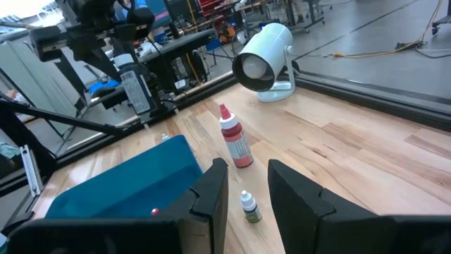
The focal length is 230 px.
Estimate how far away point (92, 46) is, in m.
0.34
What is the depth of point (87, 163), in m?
0.66
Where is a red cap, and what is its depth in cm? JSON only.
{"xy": [226, 116], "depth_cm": 36.6}
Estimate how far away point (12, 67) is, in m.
3.54
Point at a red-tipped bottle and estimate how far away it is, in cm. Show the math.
Pixel: (232, 131)
Edges: (224, 138), (243, 131)
Size in the image = √((243 - 224)² + (138 - 131)²) = 20 px
Actual size ≈ 3.4 cm
Distance = focal length × actual size / size in the image = 230 × 3.4 / 20 = 39.1 cm
